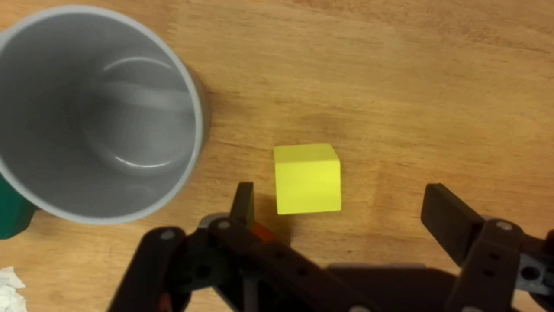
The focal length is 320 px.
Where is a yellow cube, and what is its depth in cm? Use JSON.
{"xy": [306, 163], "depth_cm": 16.0}
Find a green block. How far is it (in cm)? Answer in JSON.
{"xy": [16, 208], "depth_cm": 16.3}
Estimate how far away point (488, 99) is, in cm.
19.0
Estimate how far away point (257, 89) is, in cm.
18.3
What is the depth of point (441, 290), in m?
0.087
